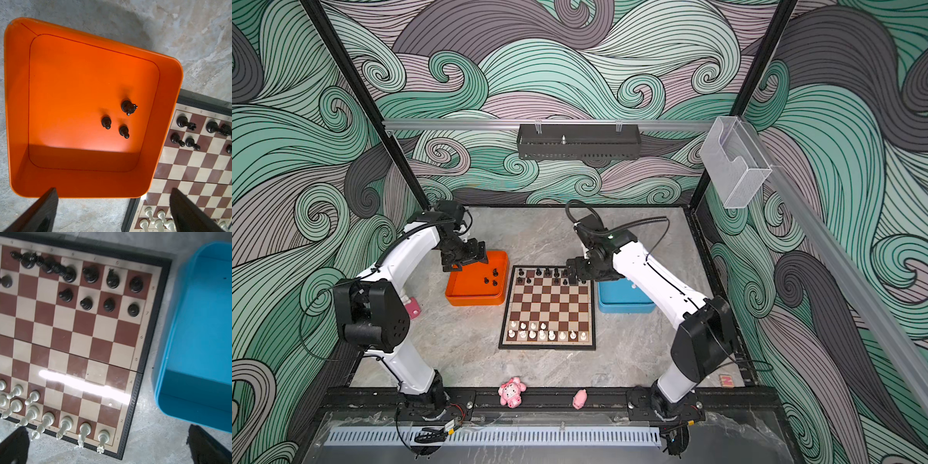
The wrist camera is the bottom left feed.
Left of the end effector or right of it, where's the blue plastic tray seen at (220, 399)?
right
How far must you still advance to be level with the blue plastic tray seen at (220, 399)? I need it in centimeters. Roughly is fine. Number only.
11
